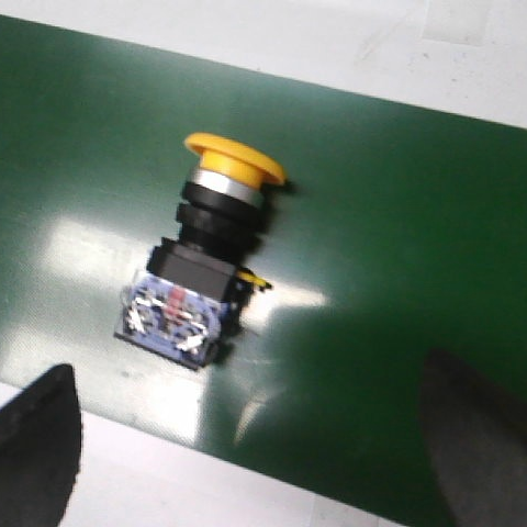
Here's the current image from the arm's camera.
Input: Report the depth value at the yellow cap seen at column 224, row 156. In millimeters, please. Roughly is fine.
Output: 177
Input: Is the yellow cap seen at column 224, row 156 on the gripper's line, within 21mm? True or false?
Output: False
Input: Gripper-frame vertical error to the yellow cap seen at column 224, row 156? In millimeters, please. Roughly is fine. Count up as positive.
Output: 38
